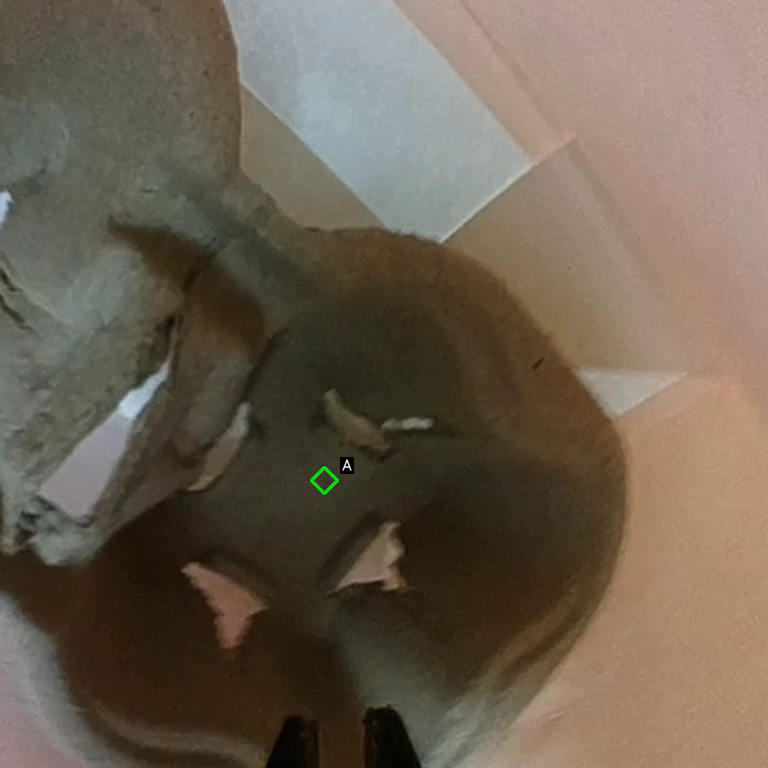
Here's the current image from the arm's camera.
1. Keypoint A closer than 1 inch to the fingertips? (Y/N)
N
